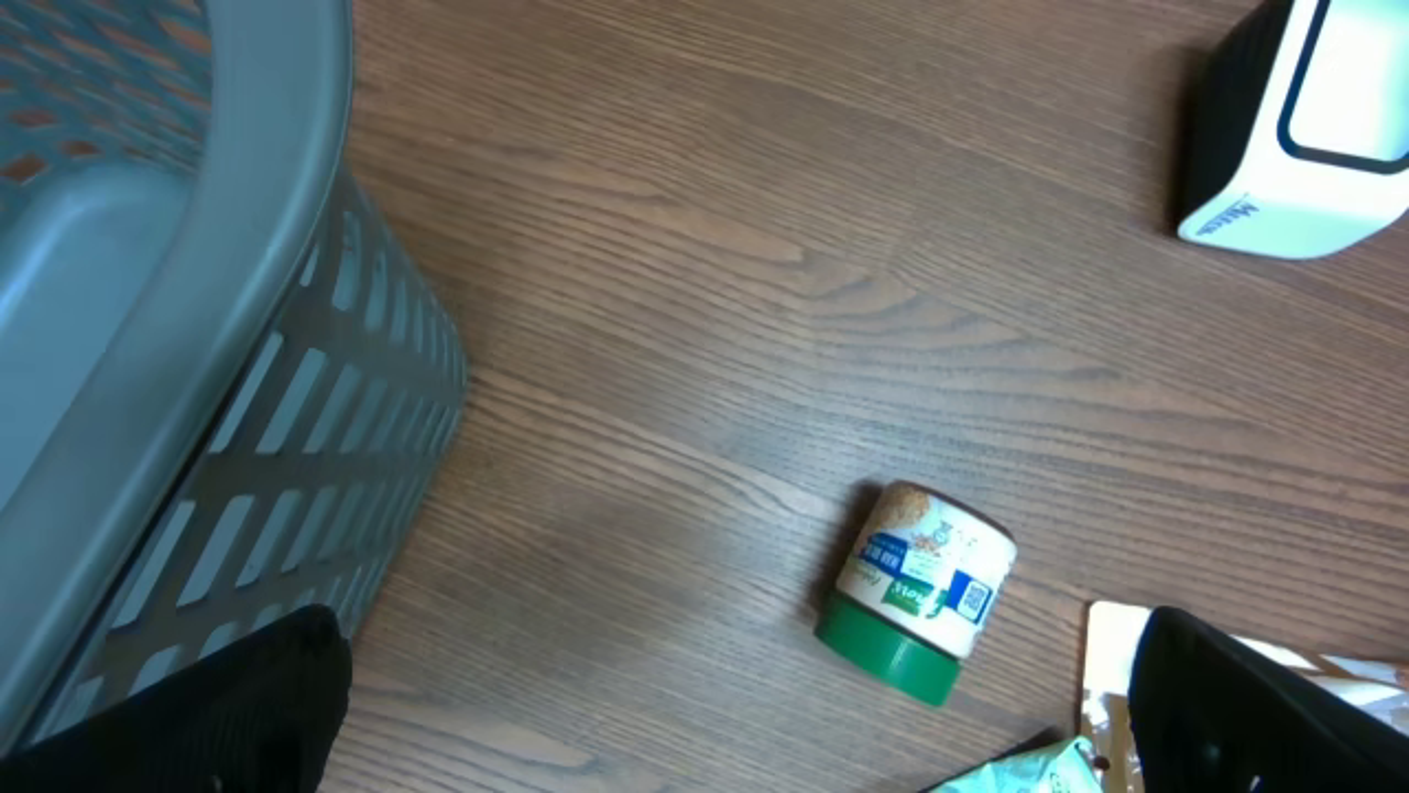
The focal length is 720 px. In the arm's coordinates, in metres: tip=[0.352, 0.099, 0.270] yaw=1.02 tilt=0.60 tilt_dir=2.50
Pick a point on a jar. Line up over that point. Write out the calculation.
Jar: pixel (932, 558)
Where the gripper would land: (670, 537)
Error right in the image ≈ 0.112 m
Error up in the image ≈ -0.004 m
Image right, in the arm's axes = (cos(yaw), sin(yaw)) = (cos(1.02), sin(1.02)) = (0.523, 0.852)
Image up, in the arm's axes = (-sin(yaw), cos(yaw)) = (-0.852, 0.523)
Move = error right × image right + error up × image up = 0.112 × (0.523, 0.852) + (-0.004) × (-0.852, 0.523) = (0.062, 0.093) m
Target = tip + move = (0.352, 0.099) + (0.062, 0.093) = (0.414, 0.192) m
Distance to move = √(0.062² + 0.093²) = 0.112 m
Lined up already (within 0.02 m)? 0.112 ≥ 0.02, so no
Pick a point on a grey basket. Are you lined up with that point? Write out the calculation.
Grey basket: pixel (227, 289)
Where the gripper would land: (670, 537)
Error right in the image ≈ -0.066 m
Error up in the image ≈ 0.048 m
Image right, in the arm's axes = (cos(yaw), sin(yaw)) = (cos(1.02), sin(1.02)) = (0.523, 0.852)
Image up, in the arm's axes = (-sin(yaw), cos(yaw)) = (-0.852, 0.523)
Move = error right × image right + error up × image up = -0.066 × (0.523, 0.852) + 0.048 × (-0.852, 0.523) = (-0.075, -0.031) m
Target = tip + move = (0.352, 0.099) + (-0.075, -0.031) = (0.277, 0.068) m
Distance to move = √((-0.075)² + (-0.031)²) = 0.081 m
Lined up (within 0.02 m)? 0.081 ≥ 0.02, so no
